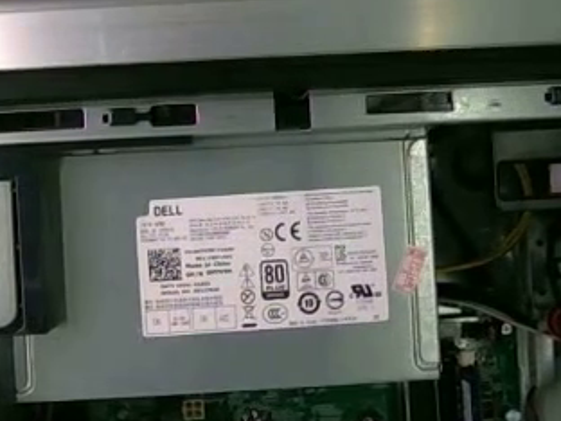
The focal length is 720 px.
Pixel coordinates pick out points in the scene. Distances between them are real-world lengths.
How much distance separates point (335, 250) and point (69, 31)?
21.7cm

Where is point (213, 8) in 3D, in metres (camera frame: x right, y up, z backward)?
(-0.036, 0.109, -0.378)

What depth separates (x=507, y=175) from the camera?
0.787ft

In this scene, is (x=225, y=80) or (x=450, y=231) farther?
(x=450, y=231)

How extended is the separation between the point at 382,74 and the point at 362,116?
0.014m

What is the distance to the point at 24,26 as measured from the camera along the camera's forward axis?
1.187ft

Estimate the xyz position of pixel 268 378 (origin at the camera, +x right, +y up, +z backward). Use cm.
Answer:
(-0.4, -5.2, -22.6)

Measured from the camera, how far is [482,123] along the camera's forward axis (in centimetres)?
22.8

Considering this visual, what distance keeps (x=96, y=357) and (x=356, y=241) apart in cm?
8.9

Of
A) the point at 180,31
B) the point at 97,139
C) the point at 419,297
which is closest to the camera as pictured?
the point at 97,139

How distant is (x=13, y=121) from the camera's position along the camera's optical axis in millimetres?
203

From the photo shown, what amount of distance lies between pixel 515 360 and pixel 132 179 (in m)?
0.252

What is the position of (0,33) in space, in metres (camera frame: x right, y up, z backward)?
(-0.148, 0.094, -0.360)

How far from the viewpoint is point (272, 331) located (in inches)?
8.89

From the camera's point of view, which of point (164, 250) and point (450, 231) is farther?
point (450, 231)

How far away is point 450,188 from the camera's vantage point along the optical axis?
392mm

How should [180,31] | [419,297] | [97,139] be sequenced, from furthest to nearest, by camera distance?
[180,31]
[419,297]
[97,139]

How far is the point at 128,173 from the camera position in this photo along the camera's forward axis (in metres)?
0.218

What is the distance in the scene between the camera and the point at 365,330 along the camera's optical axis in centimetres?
23.0

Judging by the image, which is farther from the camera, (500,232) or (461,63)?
(500,232)

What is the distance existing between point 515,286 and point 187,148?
0.776ft

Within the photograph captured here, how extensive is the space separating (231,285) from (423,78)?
0.282 ft

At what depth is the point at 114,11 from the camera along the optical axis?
37.0 centimetres
